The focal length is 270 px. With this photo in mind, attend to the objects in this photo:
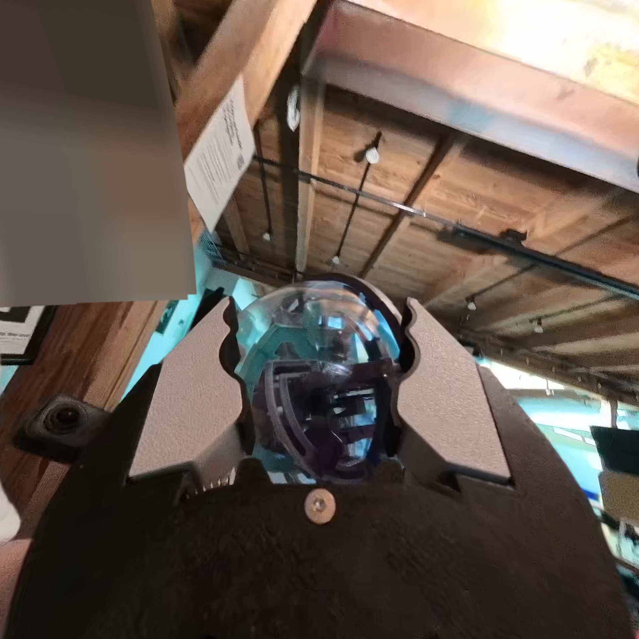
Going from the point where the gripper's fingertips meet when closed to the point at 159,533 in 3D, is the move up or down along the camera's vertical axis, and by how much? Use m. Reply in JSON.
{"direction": "down", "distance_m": 0.051}

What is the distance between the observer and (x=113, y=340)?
2.259ft

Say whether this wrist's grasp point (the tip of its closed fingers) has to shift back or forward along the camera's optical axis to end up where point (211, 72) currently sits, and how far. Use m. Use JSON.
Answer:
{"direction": "forward", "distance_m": 0.752}

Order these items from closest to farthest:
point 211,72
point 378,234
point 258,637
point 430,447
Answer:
point 258,637 → point 430,447 → point 211,72 → point 378,234

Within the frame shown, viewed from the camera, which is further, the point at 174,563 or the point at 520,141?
the point at 520,141

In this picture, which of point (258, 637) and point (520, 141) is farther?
point (520, 141)

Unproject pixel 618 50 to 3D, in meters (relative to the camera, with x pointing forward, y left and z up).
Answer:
(1.234, -1.376, 1.237)

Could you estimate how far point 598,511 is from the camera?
130.79 inches

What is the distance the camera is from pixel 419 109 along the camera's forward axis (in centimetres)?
122.1

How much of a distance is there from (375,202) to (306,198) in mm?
880

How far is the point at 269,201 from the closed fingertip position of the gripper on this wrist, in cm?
433.7

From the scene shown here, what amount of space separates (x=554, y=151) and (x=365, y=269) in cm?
364.4

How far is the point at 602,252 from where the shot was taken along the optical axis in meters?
3.025

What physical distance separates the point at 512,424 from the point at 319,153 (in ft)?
11.281

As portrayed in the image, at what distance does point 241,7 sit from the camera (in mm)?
987

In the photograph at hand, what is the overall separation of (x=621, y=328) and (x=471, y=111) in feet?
15.766

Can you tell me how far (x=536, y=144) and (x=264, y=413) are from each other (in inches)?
70.23

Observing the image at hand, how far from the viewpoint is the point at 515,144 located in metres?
1.244

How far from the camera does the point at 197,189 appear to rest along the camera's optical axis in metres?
0.836

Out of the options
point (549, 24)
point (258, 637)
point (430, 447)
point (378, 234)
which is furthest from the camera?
point (378, 234)

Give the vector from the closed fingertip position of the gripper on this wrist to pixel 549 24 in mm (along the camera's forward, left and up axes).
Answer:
(1070, -1050, 1331)

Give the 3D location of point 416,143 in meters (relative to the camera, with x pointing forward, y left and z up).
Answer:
(2.516, -0.914, 1.651)

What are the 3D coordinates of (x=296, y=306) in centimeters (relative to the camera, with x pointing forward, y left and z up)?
(14.9, 1.3, 0.7)

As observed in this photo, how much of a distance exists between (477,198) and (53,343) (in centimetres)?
348.9

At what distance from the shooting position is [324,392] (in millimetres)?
131

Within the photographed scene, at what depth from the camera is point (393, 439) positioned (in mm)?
73
